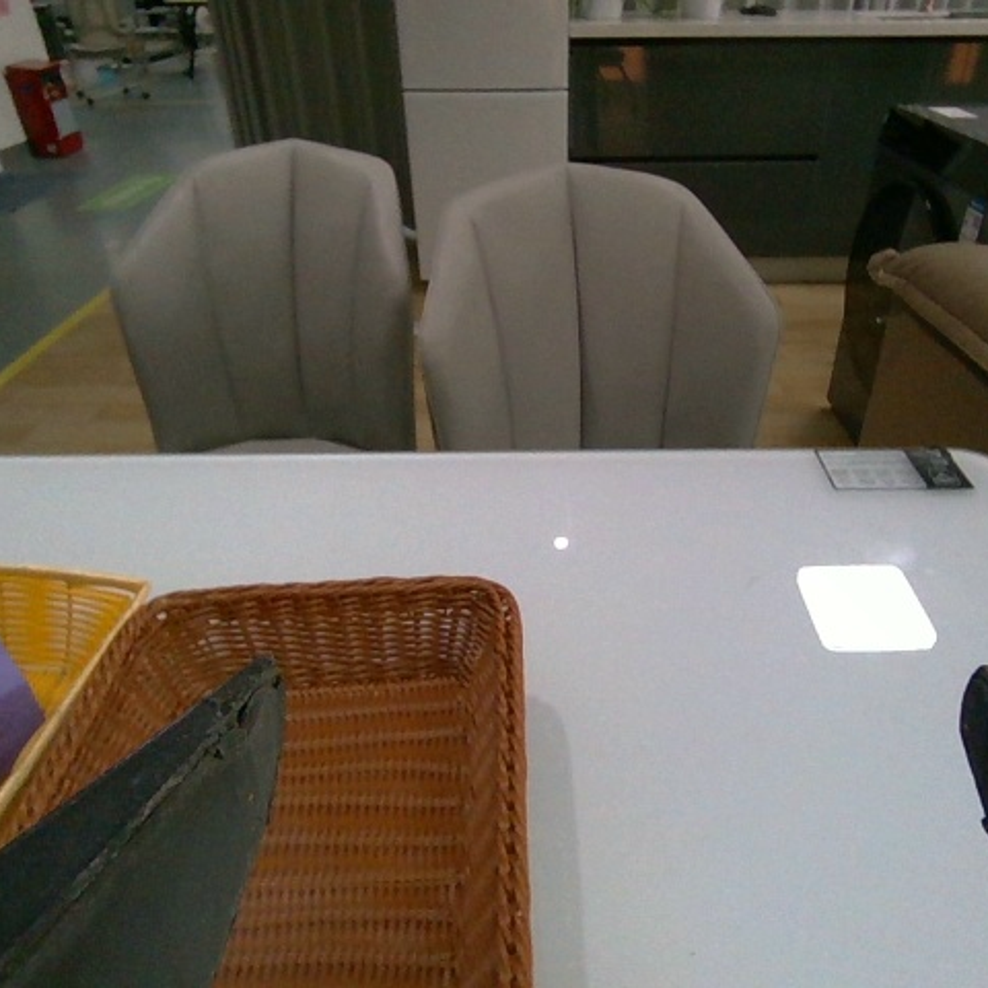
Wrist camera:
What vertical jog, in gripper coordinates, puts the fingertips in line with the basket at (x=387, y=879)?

down: 30.5 centimetres

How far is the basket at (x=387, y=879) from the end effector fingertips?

37.0 centimetres

